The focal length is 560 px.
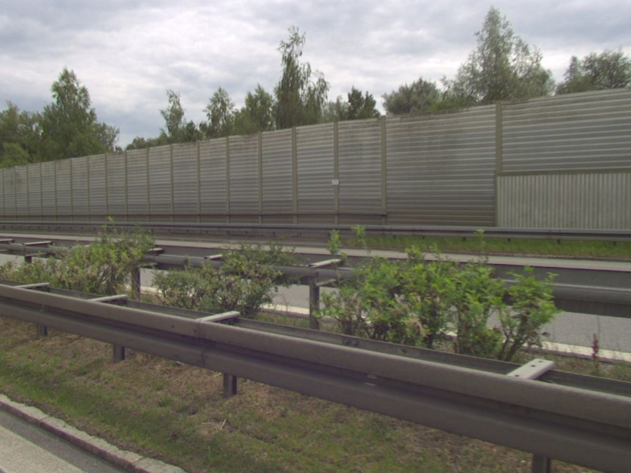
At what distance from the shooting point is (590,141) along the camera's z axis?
55.6ft

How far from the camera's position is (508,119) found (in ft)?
59.4

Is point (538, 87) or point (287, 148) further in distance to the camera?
point (538, 87)

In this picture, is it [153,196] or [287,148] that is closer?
[287,148]

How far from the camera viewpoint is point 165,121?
6043 cm

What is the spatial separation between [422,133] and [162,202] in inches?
564

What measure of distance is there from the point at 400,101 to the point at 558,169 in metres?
59.5

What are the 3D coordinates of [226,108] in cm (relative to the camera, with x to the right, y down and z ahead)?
(-948, -1326, 5796)

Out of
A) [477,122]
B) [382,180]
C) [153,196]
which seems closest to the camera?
[477,122]

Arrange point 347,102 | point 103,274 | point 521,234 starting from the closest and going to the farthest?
point 103,274 → point 521,234 → point 347,102

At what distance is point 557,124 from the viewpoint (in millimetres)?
17361

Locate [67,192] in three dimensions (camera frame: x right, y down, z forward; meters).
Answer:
(-15.67, -2.70, 33.53)

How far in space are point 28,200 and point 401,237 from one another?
2913 cm

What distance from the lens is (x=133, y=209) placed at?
2938 cm

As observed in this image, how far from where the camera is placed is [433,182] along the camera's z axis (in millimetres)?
19539

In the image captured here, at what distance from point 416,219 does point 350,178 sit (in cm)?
296

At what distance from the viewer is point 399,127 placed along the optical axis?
20034 millimetres

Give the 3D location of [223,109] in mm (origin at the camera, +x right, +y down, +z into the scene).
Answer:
(-9800, -13109, 57985)

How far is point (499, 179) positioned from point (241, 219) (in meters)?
11.1

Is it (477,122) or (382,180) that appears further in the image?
(382,180)

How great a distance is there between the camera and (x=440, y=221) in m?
19.5

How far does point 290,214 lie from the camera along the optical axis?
22962 mm

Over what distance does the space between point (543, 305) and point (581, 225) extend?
15057 millimetres
